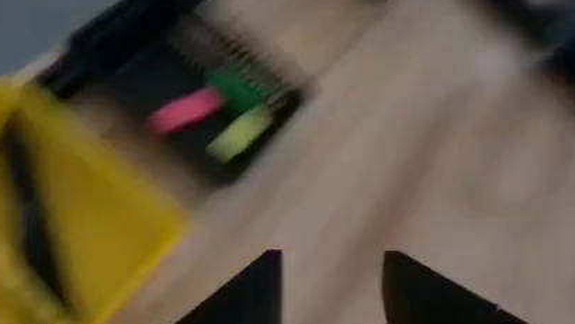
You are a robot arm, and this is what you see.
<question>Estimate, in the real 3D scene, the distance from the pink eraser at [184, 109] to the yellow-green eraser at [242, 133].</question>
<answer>The real-world distance between the pink eraser at [184, 109] and the yellow-green eraser at [242, 133] is approximately 4.8 centimeters.</answer>
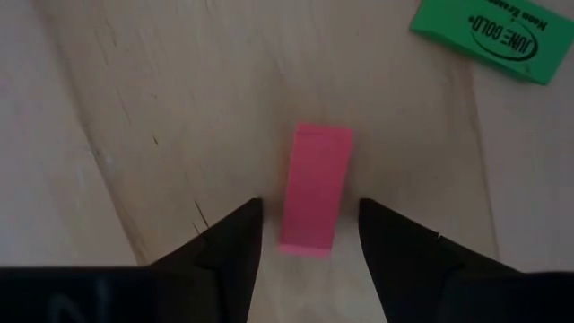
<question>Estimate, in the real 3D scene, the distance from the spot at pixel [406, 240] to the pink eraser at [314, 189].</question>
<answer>The real-world distance between the spot at pixel [406, 240] and the pink eraser at [314, 189] is approximately 3.7 centimeters.</answer>
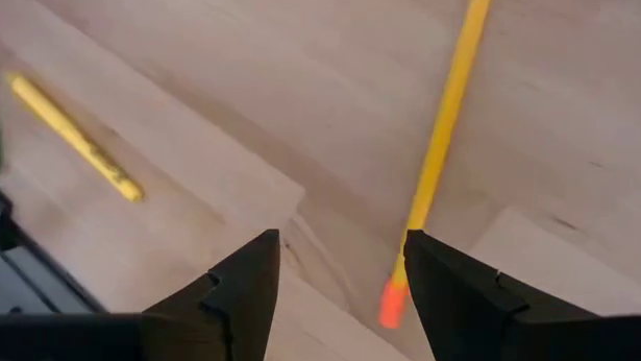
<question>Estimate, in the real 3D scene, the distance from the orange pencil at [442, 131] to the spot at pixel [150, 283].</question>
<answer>The real-world distance between the orange pencil at [442, 131] and the spot at pixel [150, 283] is approximately 22.1 centimeters.</answer>
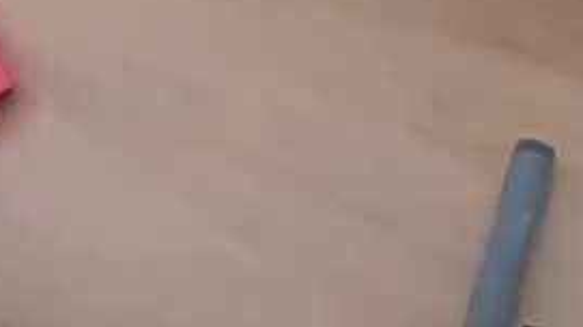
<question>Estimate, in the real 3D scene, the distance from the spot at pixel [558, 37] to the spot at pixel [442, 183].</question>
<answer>The real-world distance between the spot at pixel [558, 37] and the spot at pixel [442, 183] is approximately 4.0 centimeters.</answer>
